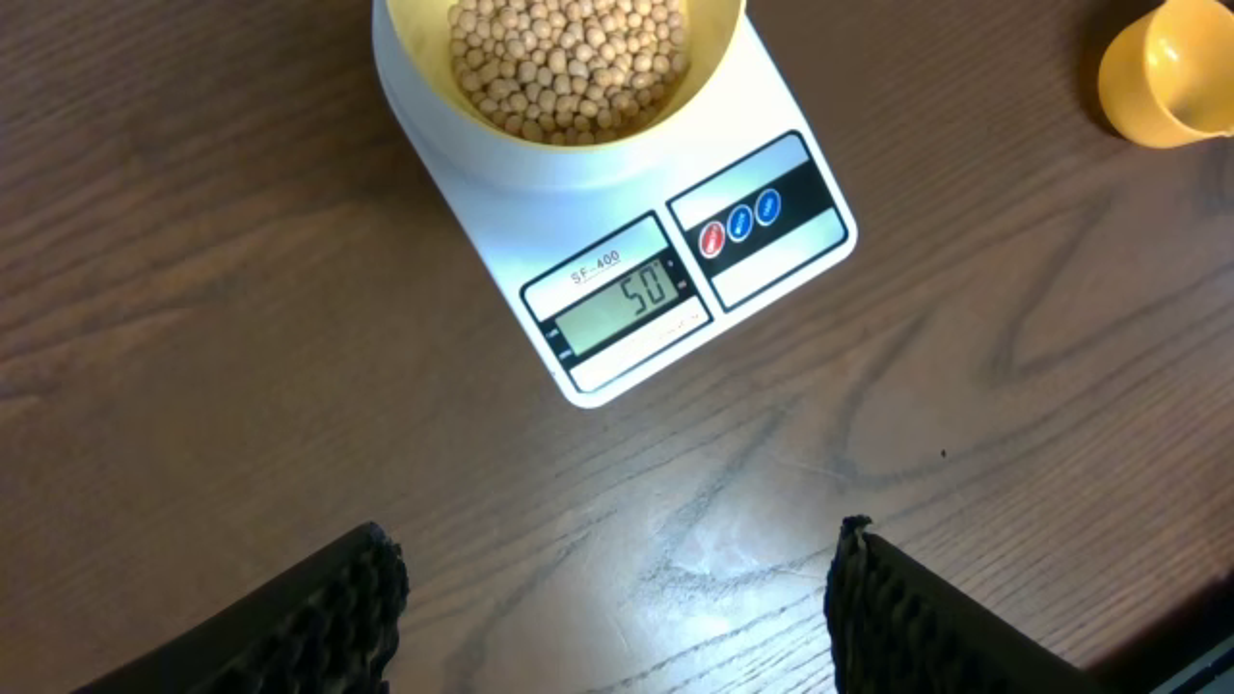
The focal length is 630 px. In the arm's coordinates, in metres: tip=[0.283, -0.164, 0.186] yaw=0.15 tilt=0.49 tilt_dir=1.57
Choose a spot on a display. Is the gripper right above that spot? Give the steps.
Display: at (641, 292)
Where the gripper would land: (583, 432)
Offset right in the image ≈ 0.024 m
Offset up in the image ≈ 0.062 m
Image right, in the arm's axes = (cos(yaw), sin(yaw)) = (cos(0.15), sin(0.15)) = (0.989, 0.149)
Image up, in the arm's axes = (-sin(yaw), cos(yaw)) = (-0.149, 0.989)
Move = offset right × image right + offset up × image up = 0.024 × (0.989, 0.149) + 0.062 × (-0.149, 0.989) = (0.014, 0.065) m
New position = tip + move = (0.283, -0.164) + (0.014, 0.065) = (0.297, -0.099) m
Length of the move = √(0.014² + 0.065²) = 0.066 m
Lined up (within 0.02 m)? 0.066 ≥ 0.02, so no
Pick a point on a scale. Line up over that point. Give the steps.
Scale: at (644, 240)
Where the gripper would land: (583, 432)
Offset right in the image ≈ 0.025 m
Offset up in the image ≈ 0.084 m
Image right, in the arm's axes = (cos(yaw), sin(yaw)) = (cos(0.15), sin(0.15)) = (0.989, 0.149)
Image up, in the arm's axes = (-sin(yaw), cos(yaw)) = (-0.149, 0.989)
Move = offset right × image right + offset up × image up = 0.025 × (0.989, 0.149) + 0.084 × (-0.149, 0.989) = (0.012, 0.087) m
New position = tip + move = (0.283, -0.164) + (0.012, 0.087) = (0.295, -0.077) m
Length of the move = √(0.012² + 0.087²) = 0.088 m
Lined up before moving (within 0.02 m)? 0.088 ≥ 0.02, so no
